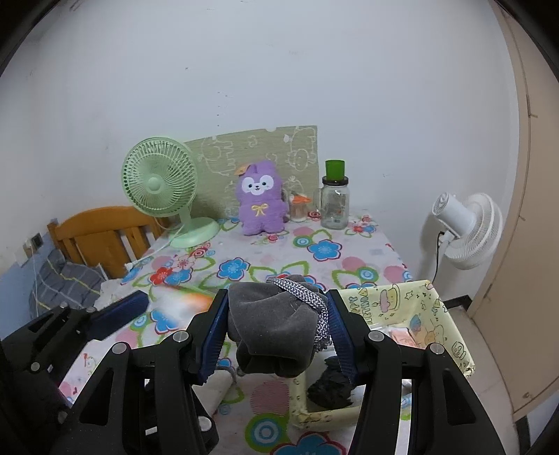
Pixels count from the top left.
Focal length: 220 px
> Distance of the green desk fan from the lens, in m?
Its depth is about 0.447 metres.
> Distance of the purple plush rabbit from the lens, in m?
Its depth is about 0.582 metres.
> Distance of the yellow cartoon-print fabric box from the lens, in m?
Its depth is about 0.204 metres.
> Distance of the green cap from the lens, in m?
Its depth is about 0.518 metres.
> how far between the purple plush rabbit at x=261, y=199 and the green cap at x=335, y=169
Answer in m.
~0.214 metres
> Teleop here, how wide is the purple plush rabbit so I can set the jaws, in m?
roughly 0.127 metres
